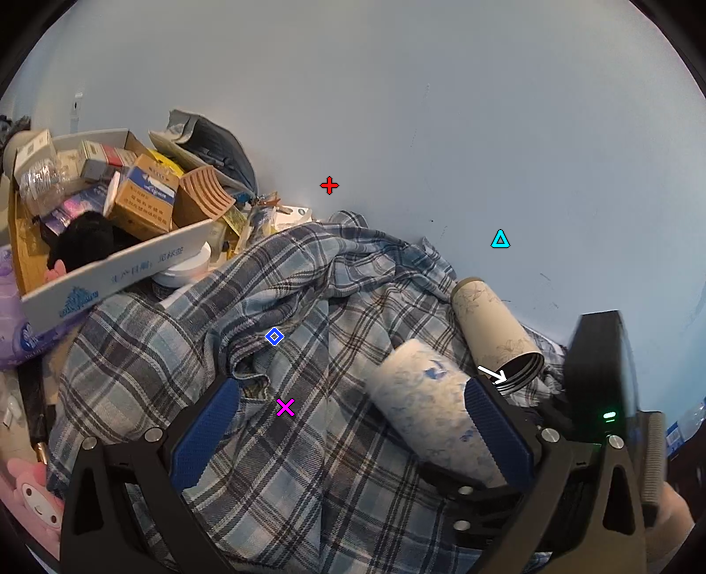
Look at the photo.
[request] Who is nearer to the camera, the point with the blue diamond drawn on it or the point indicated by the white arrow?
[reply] the point with the blue diamond drawn on it
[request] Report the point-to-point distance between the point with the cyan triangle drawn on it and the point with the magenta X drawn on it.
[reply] 415 millimetres
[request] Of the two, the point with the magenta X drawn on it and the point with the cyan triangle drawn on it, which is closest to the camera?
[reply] the point with the magenta X drawn on it
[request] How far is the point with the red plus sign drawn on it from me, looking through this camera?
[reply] 419 millimetres
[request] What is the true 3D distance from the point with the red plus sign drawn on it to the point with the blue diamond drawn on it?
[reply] 312 millimetres
